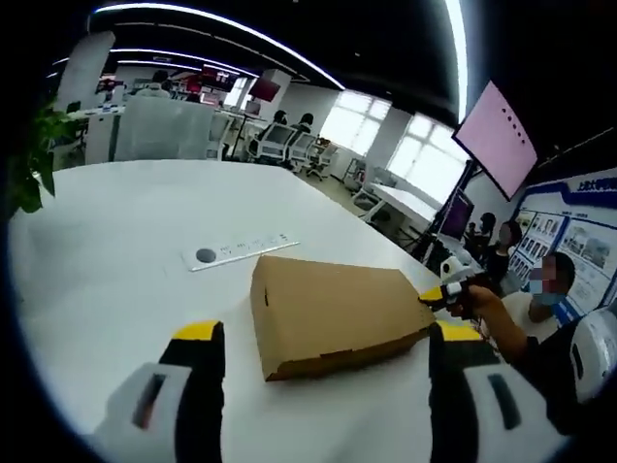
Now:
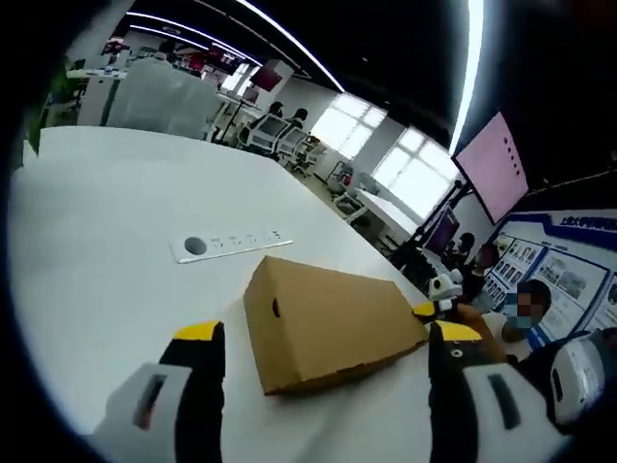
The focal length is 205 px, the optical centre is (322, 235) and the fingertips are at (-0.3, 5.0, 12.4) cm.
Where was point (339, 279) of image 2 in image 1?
[341, 270]
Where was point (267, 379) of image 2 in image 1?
[269, 366]
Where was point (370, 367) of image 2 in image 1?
[365, 353]
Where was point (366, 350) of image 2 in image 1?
[360, 337]
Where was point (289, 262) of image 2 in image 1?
[287, 259]
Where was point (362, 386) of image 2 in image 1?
[365, 372]
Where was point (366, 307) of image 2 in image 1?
[368, 295]
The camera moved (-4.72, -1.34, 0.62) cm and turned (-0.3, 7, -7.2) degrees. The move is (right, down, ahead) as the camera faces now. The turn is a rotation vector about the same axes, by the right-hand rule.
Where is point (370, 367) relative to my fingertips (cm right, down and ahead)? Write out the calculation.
Same point in image 1: (365, 353)
Lens distortion: too large to triangulate
Depth by eye ≈ 22.9 cm
Right of the camera ≈ 6.4 cm
Down from the camera ≈ 17.8 cm
Offset = (right, down, depth) − fingertips = (6.4, 17.8, 22.9) − (-0.3, 5.0, 12.4) = (6.7, 12.8, 10.5) cm
Would closing now pinch that exact spot? no
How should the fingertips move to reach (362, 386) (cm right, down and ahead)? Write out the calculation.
Same point in image 1: (365, 372)
Lens distortion: large, but it has little effect on this depth
With the camera's turn undone = (365, 372) rotated by (0.3, -7, 7.2) degrees = (322, 371)
Disparity in x = 322 − 362 = -40 px
Pixels from centre = 322 − 322 = 0 px
Depth = (focal length × move right − pixels from centre × move ahead) / disparity = (205 × (-4.72) − 0 × 0.62) / (-40) = (-967.6 − 0) / (-40) = -967.6 / (-40) = 24.2 cm
Right of the camera ≈ 5.9 cm
Down from the camera ≈ 22.8 cm
Offset = (right, down, depth) − fingertips = (5.9, 22.8, 24.2) − (-0.3, 5.0, 12.4) = (6.2, 17.8, 11.8) cm
Would closing now pinch that exact spot? no
